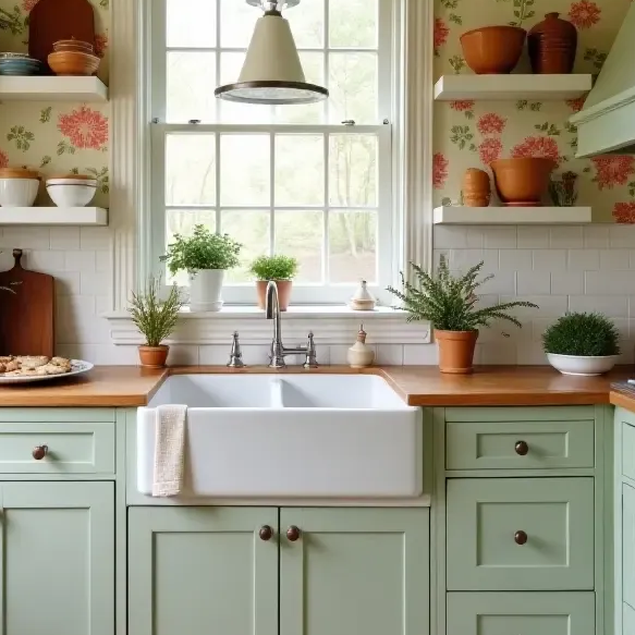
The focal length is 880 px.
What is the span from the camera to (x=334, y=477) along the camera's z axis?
8.01ft

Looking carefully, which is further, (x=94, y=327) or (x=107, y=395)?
(x=94, y=327)

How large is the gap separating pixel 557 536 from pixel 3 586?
1.56m

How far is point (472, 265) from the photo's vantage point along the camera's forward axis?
3191 mm

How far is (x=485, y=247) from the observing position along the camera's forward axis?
10.4 ft

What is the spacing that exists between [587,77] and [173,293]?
1559 millimetres

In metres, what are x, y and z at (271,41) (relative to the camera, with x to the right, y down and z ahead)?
(-0.13, -0.78, 2.48)

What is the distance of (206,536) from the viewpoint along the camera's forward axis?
247 centimetres

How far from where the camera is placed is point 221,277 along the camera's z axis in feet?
10.2

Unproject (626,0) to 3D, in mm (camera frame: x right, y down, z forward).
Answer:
(1087, -1118, 3150)

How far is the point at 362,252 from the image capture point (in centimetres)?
329

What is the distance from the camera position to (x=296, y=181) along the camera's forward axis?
326cm

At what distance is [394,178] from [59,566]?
5.76 ft

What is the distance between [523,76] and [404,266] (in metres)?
0.75

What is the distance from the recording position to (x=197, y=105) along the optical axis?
10.6ft

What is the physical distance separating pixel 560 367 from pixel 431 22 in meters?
1.27

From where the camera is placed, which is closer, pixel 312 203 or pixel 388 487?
pixel 388 487

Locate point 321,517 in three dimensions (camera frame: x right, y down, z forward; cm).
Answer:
(1, 56, 248)

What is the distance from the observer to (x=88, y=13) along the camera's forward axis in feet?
9.88

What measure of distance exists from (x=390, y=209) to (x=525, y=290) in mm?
563

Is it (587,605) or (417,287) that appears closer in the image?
(587,605)
